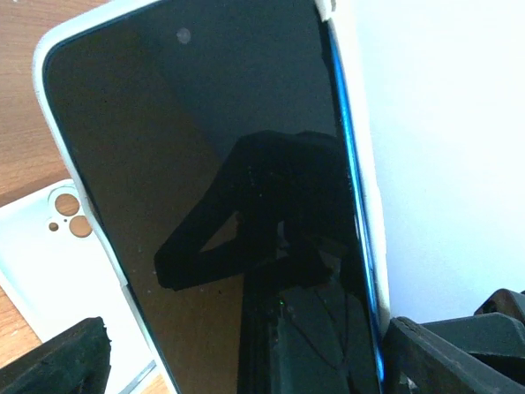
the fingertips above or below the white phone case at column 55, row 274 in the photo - below
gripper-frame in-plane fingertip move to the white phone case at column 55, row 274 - 0.12 metres left, 0.06 metres down
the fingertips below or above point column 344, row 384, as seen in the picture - above
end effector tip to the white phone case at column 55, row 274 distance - 0.18 metres
